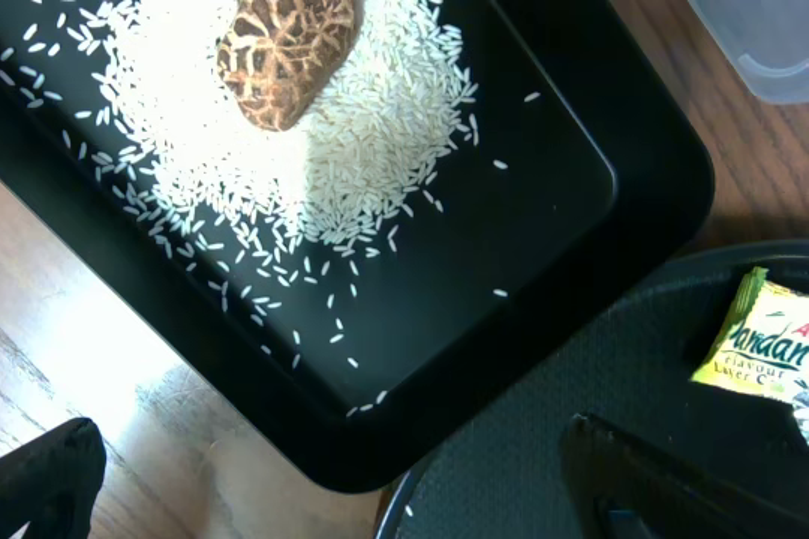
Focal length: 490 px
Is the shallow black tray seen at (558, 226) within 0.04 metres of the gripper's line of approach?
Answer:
No
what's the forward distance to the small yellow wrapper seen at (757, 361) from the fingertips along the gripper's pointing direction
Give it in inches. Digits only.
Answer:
4.2
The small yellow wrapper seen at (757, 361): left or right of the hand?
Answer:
right
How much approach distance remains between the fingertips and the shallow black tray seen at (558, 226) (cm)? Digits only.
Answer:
12.8
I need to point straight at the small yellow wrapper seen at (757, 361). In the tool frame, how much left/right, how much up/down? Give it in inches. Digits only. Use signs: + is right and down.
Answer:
[7.6, 2.4]
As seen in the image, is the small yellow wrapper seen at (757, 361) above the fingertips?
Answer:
Yes
